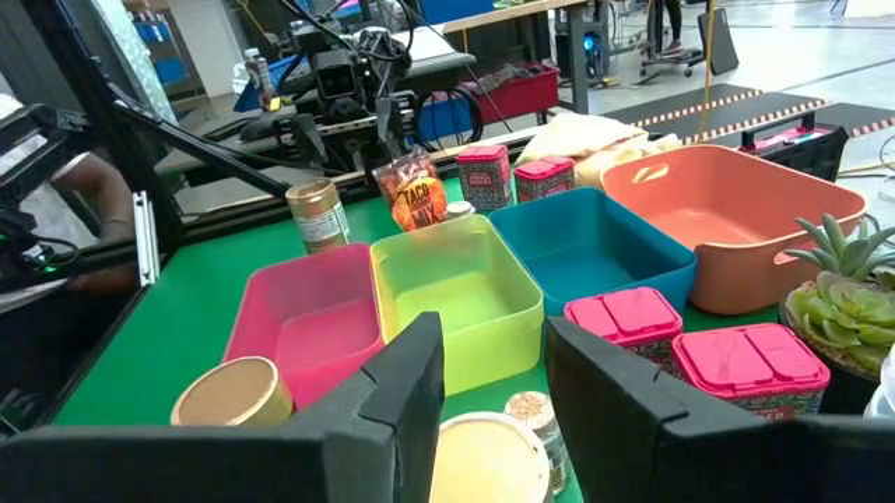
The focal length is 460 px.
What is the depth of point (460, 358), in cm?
33.2
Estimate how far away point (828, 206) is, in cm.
36.5
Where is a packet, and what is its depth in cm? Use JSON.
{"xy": [411, 187], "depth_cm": 47.8}
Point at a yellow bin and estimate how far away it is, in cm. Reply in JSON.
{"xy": [449, 271], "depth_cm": 48.9}
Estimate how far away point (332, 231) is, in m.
0.52
